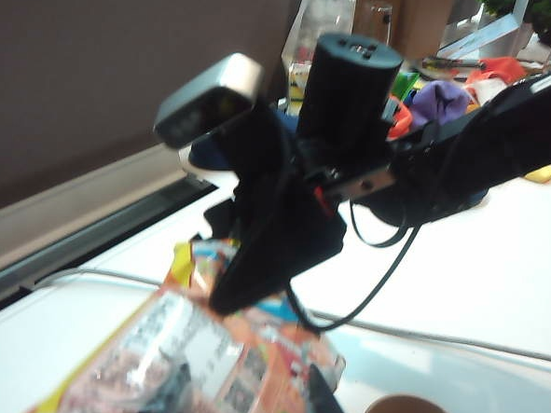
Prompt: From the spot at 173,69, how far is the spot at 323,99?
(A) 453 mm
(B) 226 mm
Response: A

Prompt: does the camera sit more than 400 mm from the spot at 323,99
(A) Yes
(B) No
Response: B

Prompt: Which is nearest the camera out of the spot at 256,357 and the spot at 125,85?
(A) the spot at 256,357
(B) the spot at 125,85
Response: A

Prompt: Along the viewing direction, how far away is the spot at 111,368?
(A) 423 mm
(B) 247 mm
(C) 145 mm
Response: C

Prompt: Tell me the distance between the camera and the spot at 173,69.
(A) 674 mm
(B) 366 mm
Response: A

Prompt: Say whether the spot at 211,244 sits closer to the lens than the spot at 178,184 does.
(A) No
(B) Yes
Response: B

